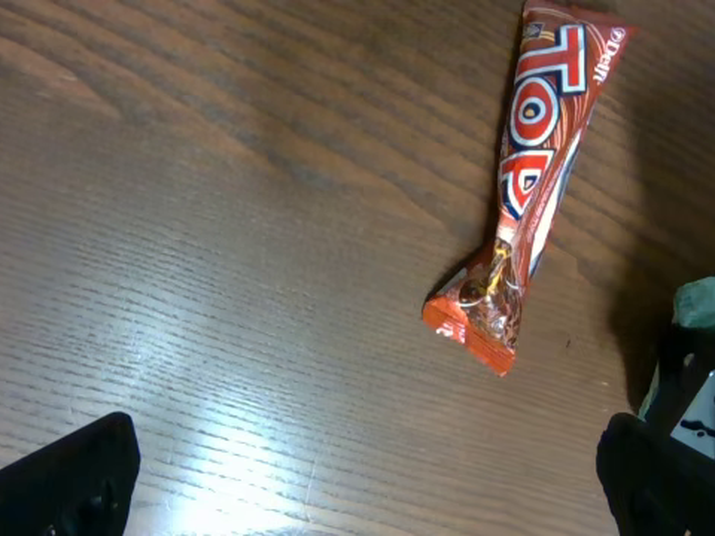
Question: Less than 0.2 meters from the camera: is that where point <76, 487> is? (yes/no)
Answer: yes

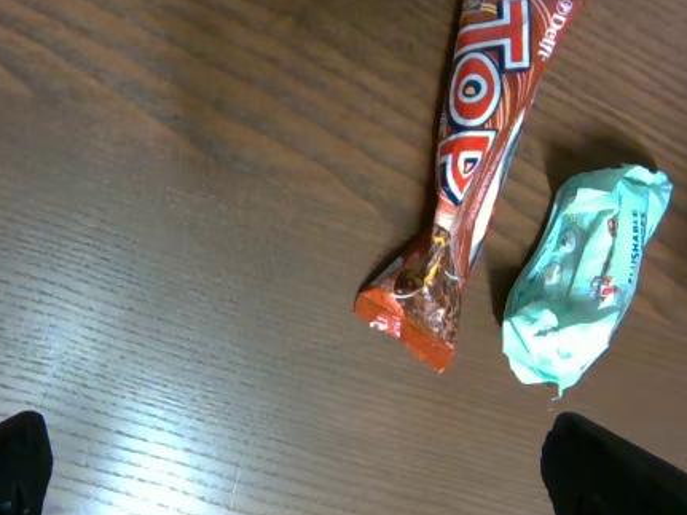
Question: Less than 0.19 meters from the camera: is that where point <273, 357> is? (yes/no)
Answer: no

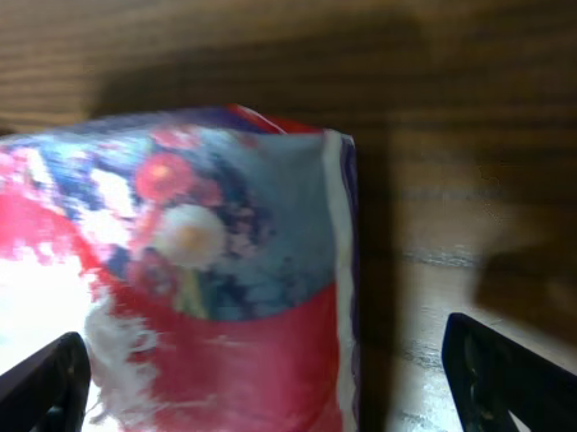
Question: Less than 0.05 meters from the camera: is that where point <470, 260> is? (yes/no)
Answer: no

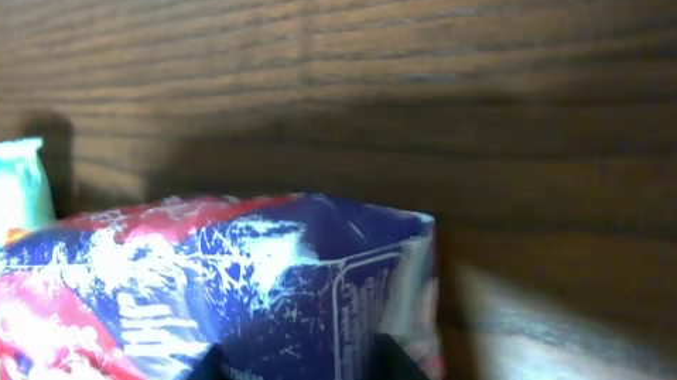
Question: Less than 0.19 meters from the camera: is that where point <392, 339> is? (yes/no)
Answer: yes

